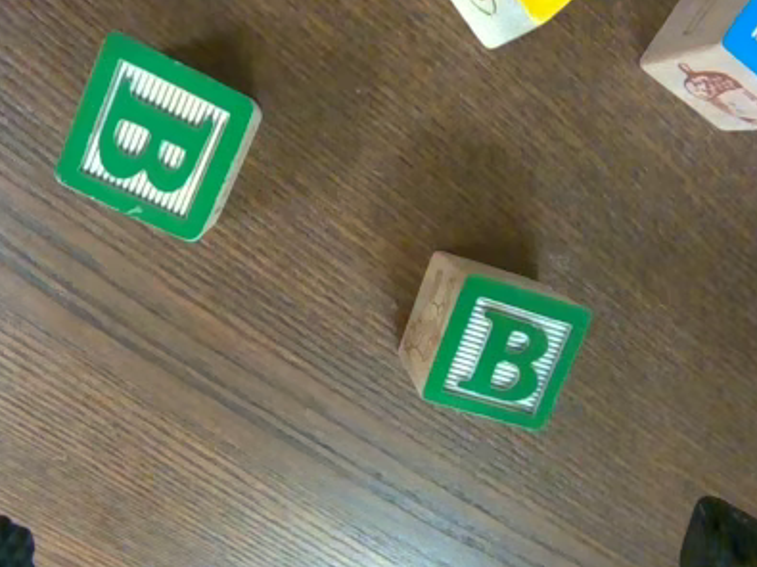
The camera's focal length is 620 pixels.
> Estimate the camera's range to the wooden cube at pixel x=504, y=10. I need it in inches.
about 5.0 inches
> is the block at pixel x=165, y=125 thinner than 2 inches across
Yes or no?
yes
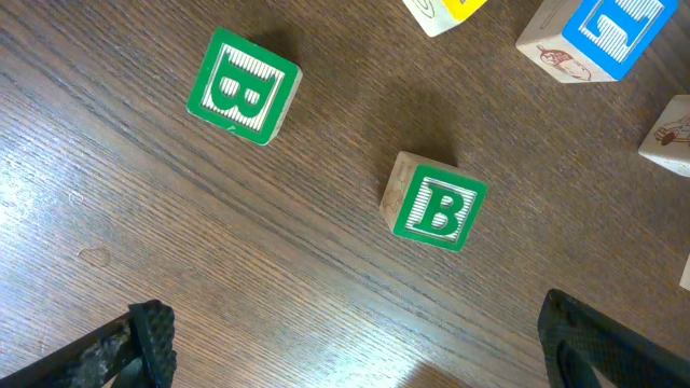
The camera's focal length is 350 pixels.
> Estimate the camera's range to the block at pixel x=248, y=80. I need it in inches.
about 4.7 inches
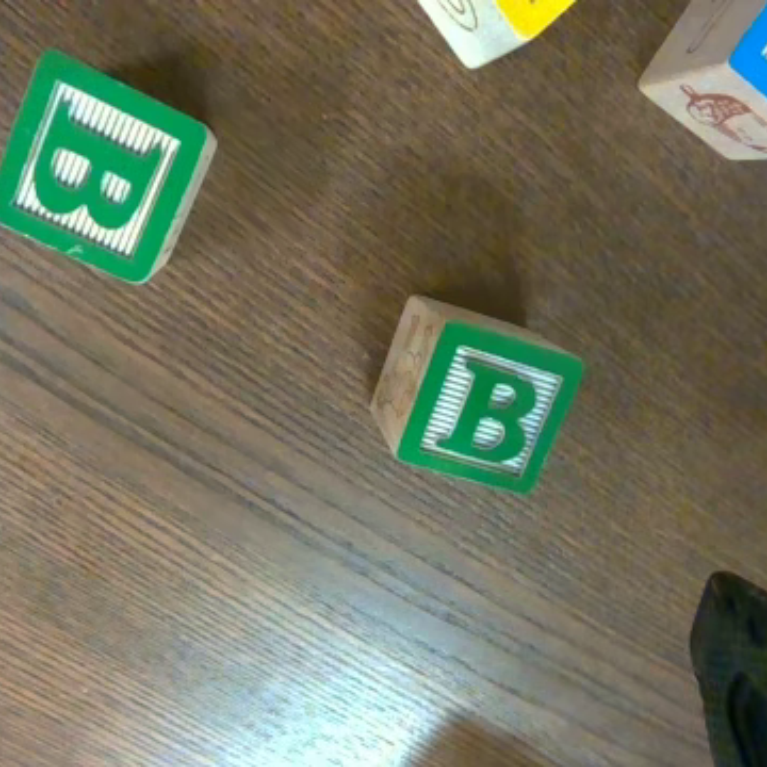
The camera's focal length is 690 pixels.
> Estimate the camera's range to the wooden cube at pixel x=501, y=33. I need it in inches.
about 4.8 inches
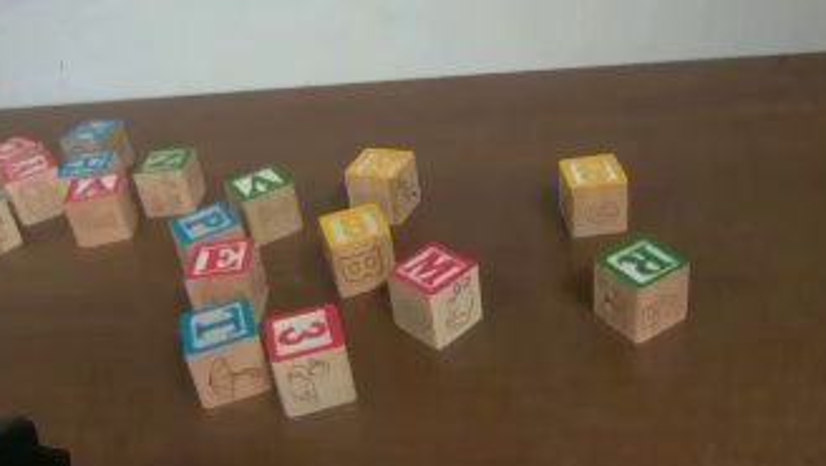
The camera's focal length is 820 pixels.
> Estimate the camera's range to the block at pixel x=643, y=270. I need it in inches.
about 13.7 inches
